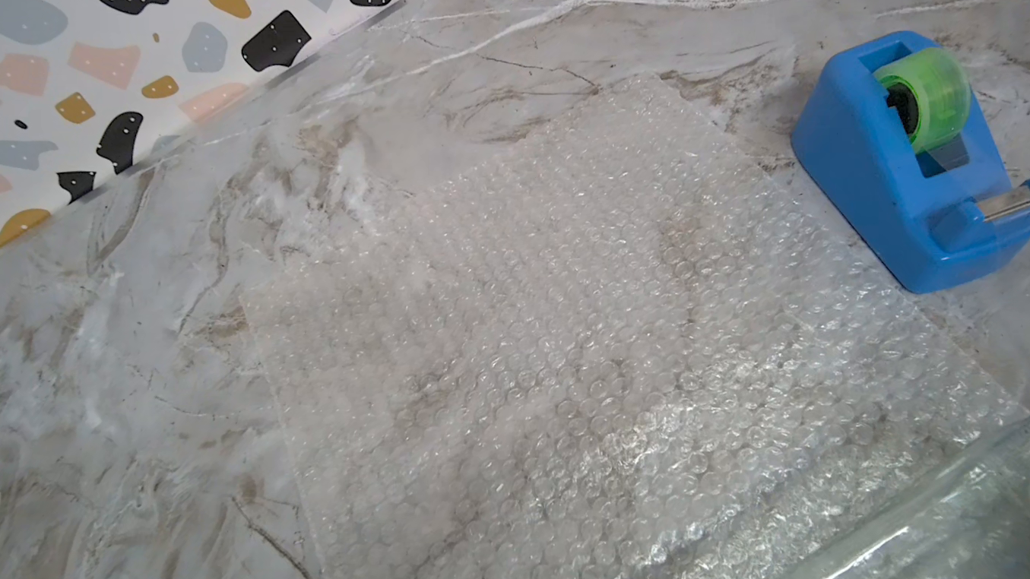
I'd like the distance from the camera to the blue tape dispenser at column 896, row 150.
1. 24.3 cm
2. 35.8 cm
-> 1. 24.3 cm
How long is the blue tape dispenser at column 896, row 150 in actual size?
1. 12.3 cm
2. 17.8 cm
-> 1. 12.3 cm
